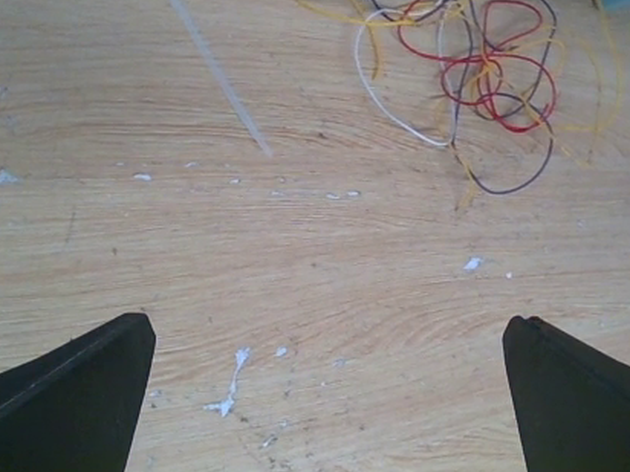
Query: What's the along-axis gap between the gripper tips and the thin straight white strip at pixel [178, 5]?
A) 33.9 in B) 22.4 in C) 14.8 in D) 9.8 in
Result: D) 9.8 in
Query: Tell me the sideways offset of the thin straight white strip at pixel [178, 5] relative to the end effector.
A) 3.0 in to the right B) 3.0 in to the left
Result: B) 3.0 in to the left
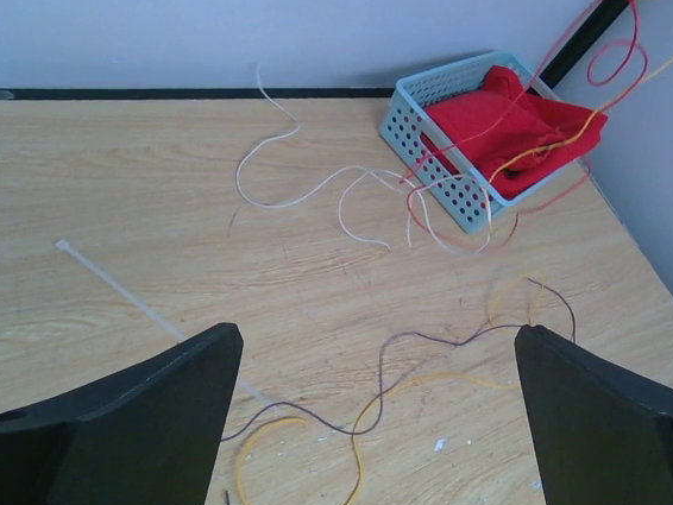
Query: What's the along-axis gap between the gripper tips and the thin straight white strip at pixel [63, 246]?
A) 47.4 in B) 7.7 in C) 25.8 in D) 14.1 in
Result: B) 7.7 in
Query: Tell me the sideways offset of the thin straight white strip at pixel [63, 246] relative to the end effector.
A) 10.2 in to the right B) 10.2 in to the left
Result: B) 10.2 in to the left
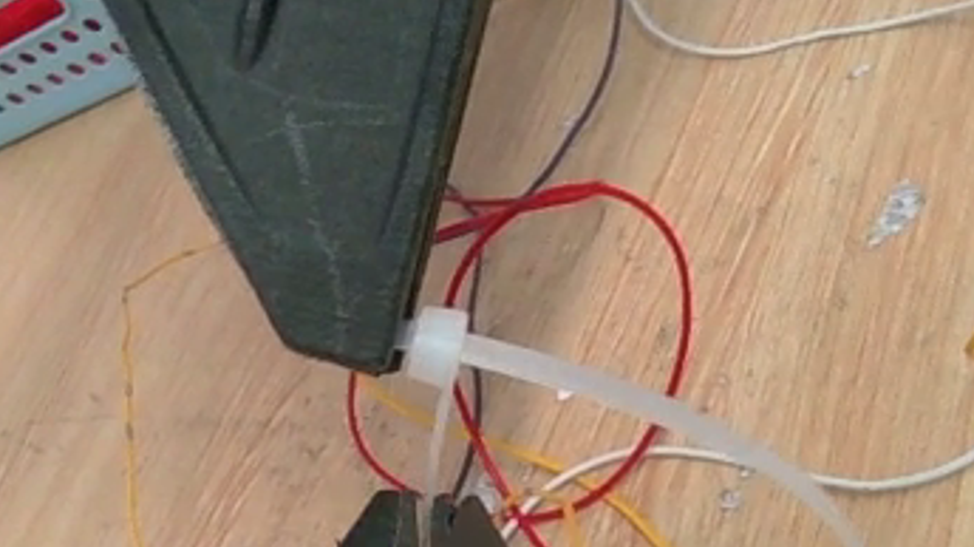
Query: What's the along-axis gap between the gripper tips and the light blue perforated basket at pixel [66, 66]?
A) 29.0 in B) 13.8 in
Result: B) 13.8 in
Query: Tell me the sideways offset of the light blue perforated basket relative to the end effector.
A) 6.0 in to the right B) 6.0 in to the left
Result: B) 6.0 in to the left
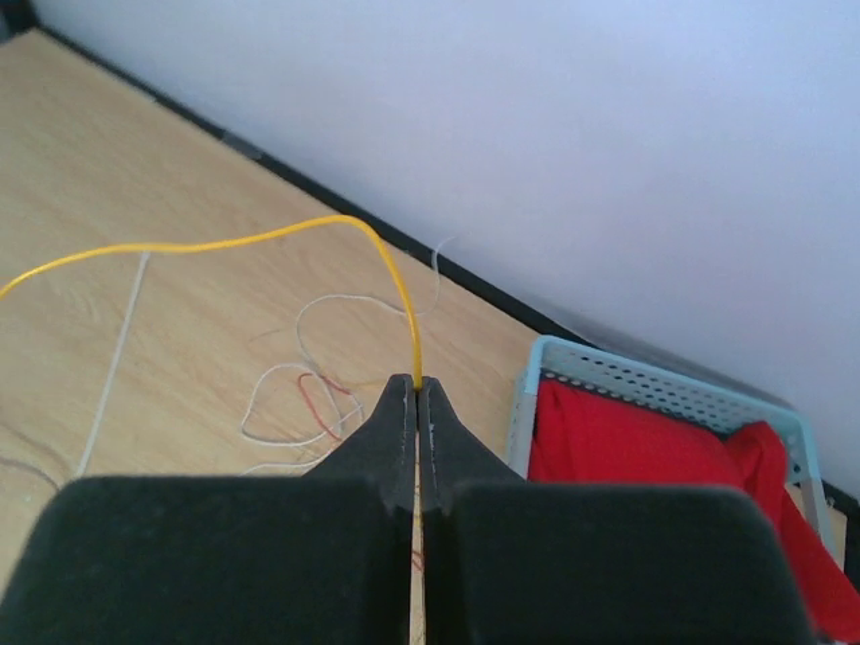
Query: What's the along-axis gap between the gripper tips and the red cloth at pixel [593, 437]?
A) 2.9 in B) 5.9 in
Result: B) 5.9 in
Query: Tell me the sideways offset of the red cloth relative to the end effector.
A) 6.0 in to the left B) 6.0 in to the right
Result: B) 6.0 in to the right
